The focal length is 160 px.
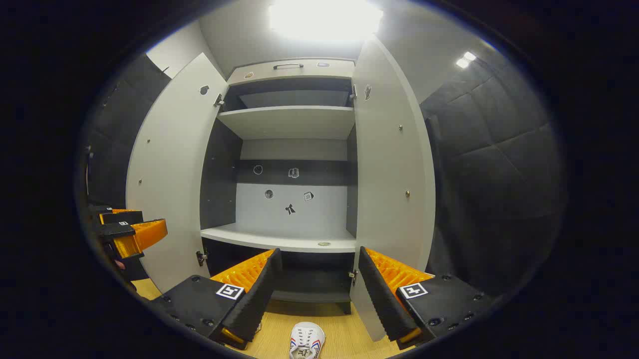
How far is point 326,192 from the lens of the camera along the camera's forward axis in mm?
657

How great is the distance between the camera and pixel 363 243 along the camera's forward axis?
31.0 centimetres

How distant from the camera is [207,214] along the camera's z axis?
423 mm

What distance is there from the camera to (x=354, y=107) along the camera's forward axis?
42.8cm

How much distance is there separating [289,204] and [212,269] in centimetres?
43.3

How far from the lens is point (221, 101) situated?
40.1 centimetres

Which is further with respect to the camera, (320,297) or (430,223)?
(320,297)

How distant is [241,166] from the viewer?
654 millimetres

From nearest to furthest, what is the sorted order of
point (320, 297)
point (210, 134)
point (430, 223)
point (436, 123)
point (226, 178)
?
1. point (430, 223)
2. point (320, 297)
3. point (210, 134)
4. point (226, 178)
5. point (436, 123)

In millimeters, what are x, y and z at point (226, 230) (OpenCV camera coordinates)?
(-319, 183, 451)

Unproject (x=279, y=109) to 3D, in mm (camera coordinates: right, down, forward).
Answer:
(-130, -261, 441)

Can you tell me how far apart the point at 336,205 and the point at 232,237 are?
421 mm

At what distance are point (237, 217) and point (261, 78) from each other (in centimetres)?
65.4

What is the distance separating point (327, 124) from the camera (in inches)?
21.62

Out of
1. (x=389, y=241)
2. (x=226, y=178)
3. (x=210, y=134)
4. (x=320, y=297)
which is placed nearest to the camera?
(x=389, y=241)

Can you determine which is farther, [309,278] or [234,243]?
[309,278]

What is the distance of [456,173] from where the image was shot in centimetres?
65.4

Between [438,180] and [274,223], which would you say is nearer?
[274,223]

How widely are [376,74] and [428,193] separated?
10.48 inches

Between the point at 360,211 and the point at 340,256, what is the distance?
0.367 m

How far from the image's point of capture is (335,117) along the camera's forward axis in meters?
0.490

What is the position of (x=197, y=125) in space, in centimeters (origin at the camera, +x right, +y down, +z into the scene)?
(-35.9, -19.1, 33.0)

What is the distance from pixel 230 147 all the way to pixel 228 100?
223mm
